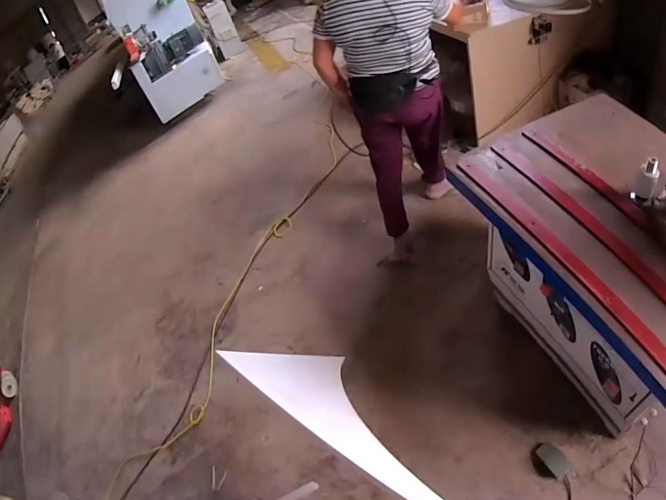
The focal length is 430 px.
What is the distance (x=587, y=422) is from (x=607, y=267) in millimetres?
873

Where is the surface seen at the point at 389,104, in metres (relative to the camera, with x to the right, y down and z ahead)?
(0.182, -0.546, 1.516)

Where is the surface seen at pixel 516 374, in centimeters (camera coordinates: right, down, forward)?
(75.4, 51.3, 158.7)

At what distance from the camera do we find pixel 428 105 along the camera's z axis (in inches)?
60.67

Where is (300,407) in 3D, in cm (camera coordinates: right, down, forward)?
(-8.6, 35.1, 92.8)

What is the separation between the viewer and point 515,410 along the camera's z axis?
1484 millimetres

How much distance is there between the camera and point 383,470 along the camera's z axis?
743mm

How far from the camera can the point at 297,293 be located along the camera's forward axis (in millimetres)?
2134

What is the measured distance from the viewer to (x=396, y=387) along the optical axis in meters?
1.72

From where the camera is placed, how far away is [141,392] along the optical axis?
6.869 feet

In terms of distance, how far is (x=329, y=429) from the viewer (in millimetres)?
849

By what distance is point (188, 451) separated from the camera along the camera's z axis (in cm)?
177.0

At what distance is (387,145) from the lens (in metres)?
1.73

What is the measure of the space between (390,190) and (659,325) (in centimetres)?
129.6

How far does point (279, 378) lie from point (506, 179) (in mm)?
817
